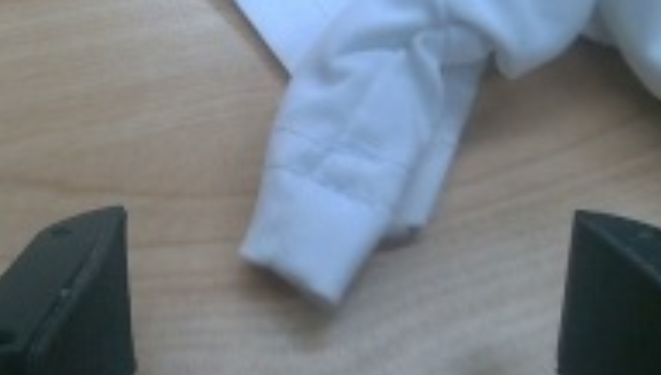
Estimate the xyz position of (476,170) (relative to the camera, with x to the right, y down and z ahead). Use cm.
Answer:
(2.5, -0.3, 13.4)

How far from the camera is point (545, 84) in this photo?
0.147 m

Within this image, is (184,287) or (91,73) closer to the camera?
(184,287)

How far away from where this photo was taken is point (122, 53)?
139mm

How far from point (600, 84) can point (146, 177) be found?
8.8cm

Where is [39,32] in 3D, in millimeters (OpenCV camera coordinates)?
(-55, -29, 139)

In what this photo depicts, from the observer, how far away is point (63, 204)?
0.120 meters

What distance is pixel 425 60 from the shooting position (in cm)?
10.6

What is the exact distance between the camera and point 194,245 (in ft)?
0.390

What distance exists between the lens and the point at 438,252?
0.406 ft

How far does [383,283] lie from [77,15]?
0.257 ft

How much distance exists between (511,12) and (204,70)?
57mm

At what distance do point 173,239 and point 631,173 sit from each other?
82 mm

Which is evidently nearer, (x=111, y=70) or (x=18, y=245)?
(x=18, y=245)

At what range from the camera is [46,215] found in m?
0.118

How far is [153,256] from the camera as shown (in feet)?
0.383
